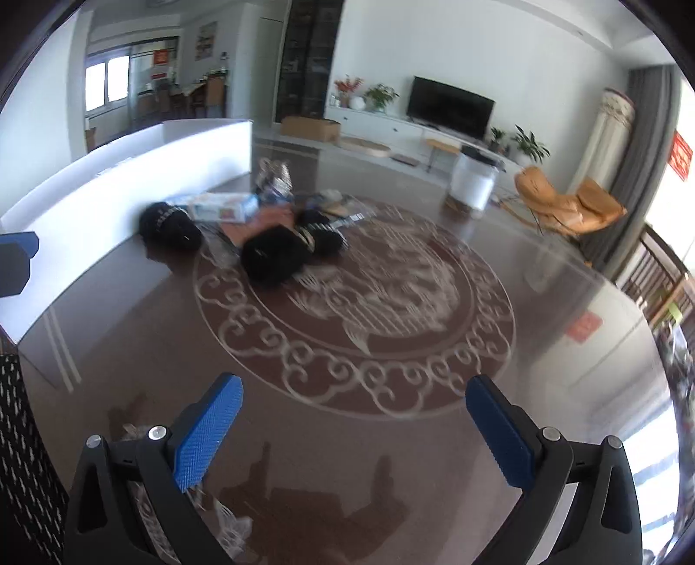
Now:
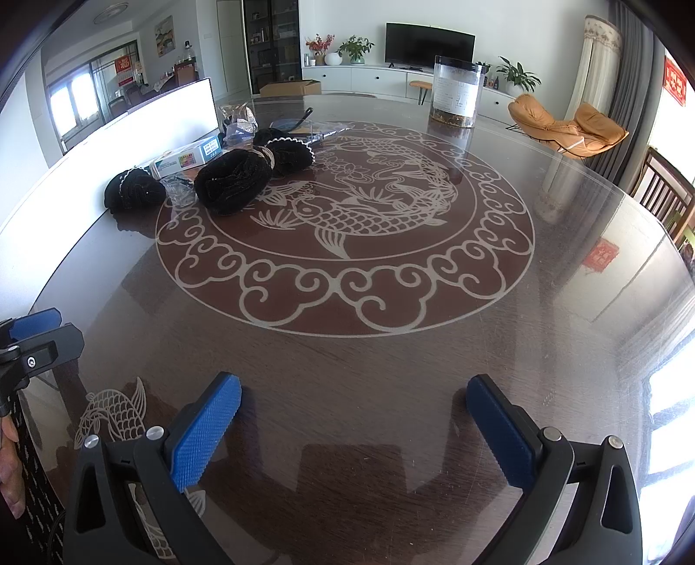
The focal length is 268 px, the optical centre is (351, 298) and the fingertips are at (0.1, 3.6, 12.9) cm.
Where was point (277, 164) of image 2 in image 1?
[315, 250]
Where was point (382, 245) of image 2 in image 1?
[395, 344]
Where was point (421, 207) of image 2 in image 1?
[428, 311]
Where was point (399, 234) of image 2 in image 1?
[409, 337]
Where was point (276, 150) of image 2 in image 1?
[316, 237]
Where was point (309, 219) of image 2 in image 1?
[339, 310]
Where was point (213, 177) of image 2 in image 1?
[259, 250]
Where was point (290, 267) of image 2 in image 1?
[324, 353]
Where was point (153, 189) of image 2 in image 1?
[192, 235]
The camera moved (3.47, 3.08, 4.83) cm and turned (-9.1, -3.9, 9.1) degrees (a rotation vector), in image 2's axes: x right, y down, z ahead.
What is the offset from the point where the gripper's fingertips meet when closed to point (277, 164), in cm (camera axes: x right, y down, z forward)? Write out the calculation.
Same point in image 1: (315, 250)
Lens distortion: too large to triangulate
Depth ≈ 20.6 cm
Right of the camera ≈ -6.5 cm
Down from the camera ≈ -11.7 cm
Offset = (right, down, depth) - fingertips = (-6.5, -11.7, 20.6) - (0.1, 3.6, 12.9) = (-6.6, -15.3, 7.7) cm
Would closing now pinch that exact spot? no
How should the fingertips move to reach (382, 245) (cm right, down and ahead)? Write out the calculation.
Same point in image 1: (395, 344)
Lens distortion: small
With the camera's turn undone = (395, 344) rotated by (9.1, 3.9, -9.1) degrees = (417, 293)
Shift in y = 293 - 245 = 48 px
Pixels from centre = 293 - 298 = -5 px
Depth = (focal length * move down - pixels from centre * move ahead) / shift = (268 * 3.08 - (-5) * 4.83) / 48 = (825.44 - (-24.15)) / 48 = 849.59 / 48 = 17.7 cm
Right of the camera = (x - centre x) * depth / focal length = (382 - 351) * 17.7 / 268 = 2.0 cm
Down from the camera = (y - centre y) * depth / focal length = (245 - 298) * 17.7 / 268 = -3.5 cm
Offset = (right, down, depth) - fingertips = (2.0, -3.5, 17.7) - (0.1, 3.6, 12.9) = (1.9, -7.1, 4.8) cm
Would closing now pinch that exact spot? no
